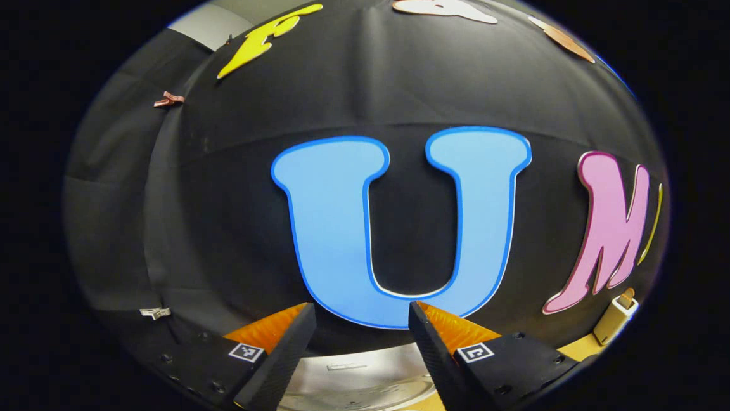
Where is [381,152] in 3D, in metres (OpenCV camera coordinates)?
(0.020, -0.073, 0.239)

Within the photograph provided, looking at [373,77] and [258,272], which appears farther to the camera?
[258,272]

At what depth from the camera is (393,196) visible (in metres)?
0.244

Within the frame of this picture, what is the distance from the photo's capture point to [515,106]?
0.607 feet

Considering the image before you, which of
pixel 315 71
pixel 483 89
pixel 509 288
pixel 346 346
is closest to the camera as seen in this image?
pixel 483 89

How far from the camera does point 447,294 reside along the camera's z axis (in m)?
0.238

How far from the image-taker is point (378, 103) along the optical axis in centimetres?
23.4

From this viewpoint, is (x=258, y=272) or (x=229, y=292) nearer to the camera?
(x=258, y=272)

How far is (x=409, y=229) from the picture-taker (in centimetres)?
24.5

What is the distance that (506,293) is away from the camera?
0.220m

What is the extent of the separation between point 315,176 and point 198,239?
38.2 cm

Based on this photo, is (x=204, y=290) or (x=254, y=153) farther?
(x=204, y=290)

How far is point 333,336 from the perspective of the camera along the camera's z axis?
0.321 meters

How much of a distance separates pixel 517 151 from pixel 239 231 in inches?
18.04

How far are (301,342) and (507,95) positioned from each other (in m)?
0.369

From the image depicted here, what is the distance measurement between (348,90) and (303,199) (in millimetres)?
186

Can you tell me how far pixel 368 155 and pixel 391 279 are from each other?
18.6 cm

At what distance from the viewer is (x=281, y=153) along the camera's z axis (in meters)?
0.273

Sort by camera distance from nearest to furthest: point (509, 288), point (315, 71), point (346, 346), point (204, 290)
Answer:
point (509, 288) < point (315, 71) < point (346, 346) < point (204, 290)

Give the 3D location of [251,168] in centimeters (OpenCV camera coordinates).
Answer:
(-18.8, -7.1, 29.4)

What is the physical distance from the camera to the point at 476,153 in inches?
8.25

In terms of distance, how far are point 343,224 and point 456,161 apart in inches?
6.63

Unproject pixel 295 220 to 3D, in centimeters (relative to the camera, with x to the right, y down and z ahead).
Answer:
(-9.9, 2.4, 27.8)
